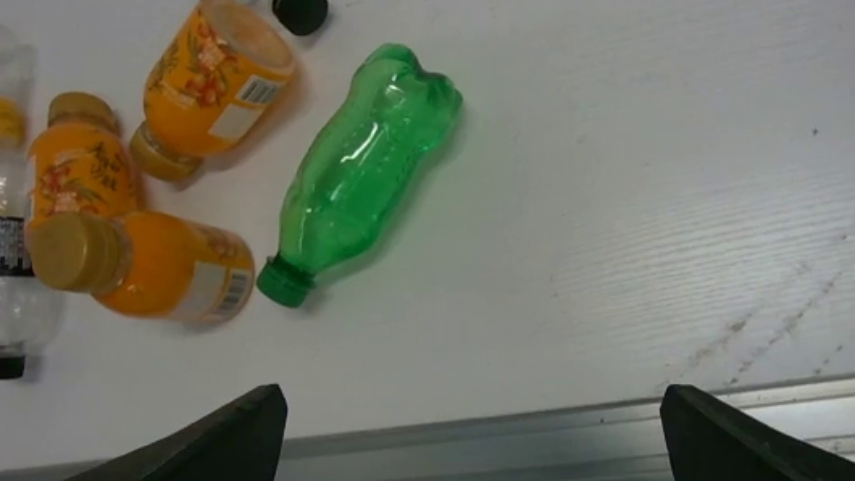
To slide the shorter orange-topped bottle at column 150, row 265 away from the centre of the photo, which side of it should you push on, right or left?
Right
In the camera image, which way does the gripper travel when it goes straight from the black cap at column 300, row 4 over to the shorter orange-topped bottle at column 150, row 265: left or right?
Left
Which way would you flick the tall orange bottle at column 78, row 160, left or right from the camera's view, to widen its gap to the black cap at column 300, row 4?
Left
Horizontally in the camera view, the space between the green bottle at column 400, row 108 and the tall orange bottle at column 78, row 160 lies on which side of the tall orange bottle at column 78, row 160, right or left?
Right
